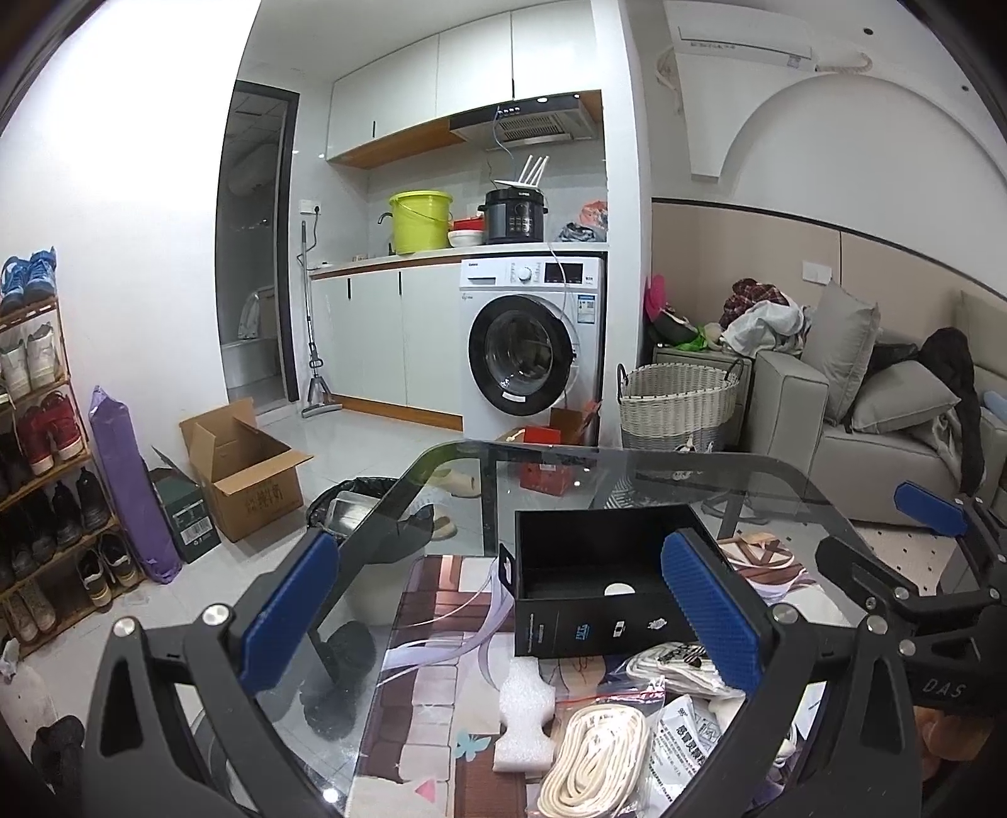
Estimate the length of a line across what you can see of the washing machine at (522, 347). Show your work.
True size ≈ 56.6 cm
Endpoints: (462, 348), (602, 346)
Apparent size = √((602 − 462)² + (348 − 346)²) = 140 px
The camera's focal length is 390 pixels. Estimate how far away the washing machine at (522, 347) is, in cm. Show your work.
Depth = focal length × true size ÷ apparent size = 390 × 56.6 ÷ 140 = 157.7 cm
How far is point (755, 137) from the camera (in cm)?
118.9
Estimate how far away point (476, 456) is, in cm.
68.5
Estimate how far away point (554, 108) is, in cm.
132.0
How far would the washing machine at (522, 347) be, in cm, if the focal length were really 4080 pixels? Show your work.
Depth = focal length × true size ÷ apparent size = 4080 × 56.6 ÷ 140 = 1649.5 cm
